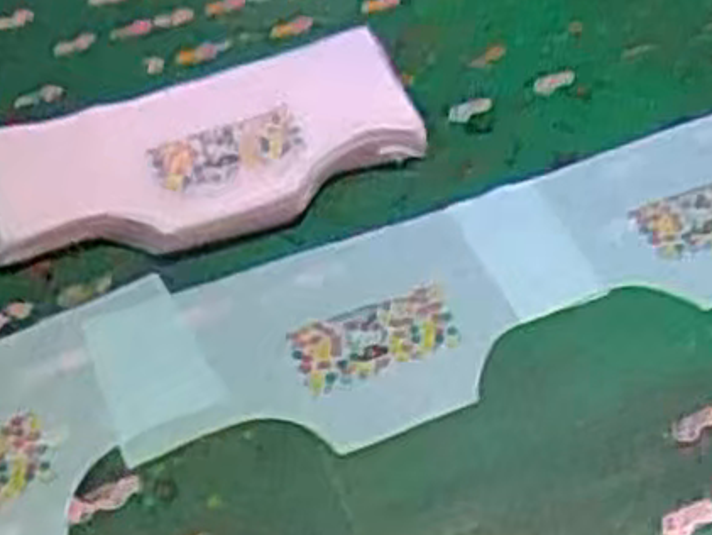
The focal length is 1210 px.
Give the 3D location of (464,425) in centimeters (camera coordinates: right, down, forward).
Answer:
(6.4, 9.3, 71.9)

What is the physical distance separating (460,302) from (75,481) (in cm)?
25.0

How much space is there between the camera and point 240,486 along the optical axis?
27.42 inches

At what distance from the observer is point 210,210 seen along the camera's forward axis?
82.5 centimetres

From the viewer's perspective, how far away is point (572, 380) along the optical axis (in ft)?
2.383

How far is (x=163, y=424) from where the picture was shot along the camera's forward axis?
0.722 meters

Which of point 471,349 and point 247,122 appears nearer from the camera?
point 471,349

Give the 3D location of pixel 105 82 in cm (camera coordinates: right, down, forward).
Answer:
(-19.3, -14.5, 96.1)

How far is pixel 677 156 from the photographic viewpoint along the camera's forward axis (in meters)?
0.851

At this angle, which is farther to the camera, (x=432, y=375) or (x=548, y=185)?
(x=548, y=185)

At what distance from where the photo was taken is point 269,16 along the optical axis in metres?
0.996

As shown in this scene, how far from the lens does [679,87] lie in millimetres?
916

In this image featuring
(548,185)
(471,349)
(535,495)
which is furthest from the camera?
(548,185)

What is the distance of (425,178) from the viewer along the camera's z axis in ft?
2.825

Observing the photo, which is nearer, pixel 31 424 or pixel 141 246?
pixel 31 424

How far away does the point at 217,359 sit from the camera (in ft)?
2.469

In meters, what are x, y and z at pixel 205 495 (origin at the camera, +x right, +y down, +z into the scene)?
(-0.082, 0.125, 0.696)

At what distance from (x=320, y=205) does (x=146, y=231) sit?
0.117 metres

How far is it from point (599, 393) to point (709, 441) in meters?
0.070

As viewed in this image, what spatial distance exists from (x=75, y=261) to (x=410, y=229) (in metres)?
0.220

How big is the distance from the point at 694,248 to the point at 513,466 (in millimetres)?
212

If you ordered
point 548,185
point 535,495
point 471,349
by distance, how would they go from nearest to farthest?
point 535,495 < point 471,349 < point 548,185

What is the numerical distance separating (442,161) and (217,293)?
0.192m
